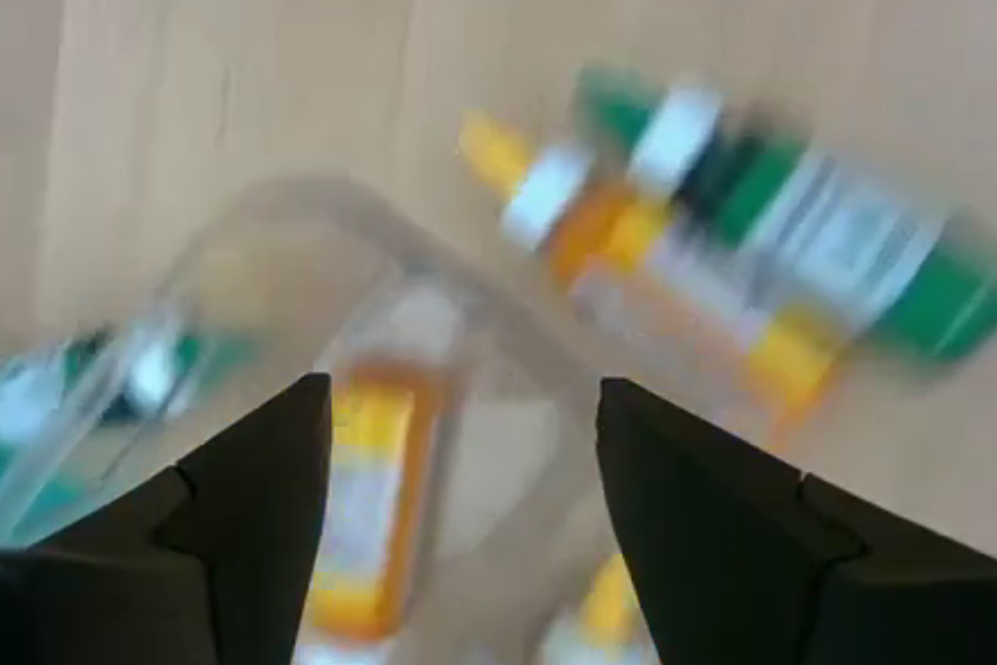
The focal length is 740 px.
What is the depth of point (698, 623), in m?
0.077
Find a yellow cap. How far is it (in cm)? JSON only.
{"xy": [493, 146], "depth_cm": 21.6}
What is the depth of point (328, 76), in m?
0.253
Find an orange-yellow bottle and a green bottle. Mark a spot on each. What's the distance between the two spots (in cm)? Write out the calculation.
Orange-yellow bottle: at (609, 241), depth: about 19.6 cm
Green bottle: at (918, 284), depth: about 17.6 cm
Gap in the image plane: about 7.0 cm
Depth gap = 19.6 - 17.6 = 2.0 cm
Distance = sqrt(gap in the image plane^2 + depth gap^2) = sqrt(7.0^2 + 2.0^2) = 7.3 cm
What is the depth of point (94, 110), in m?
0.279
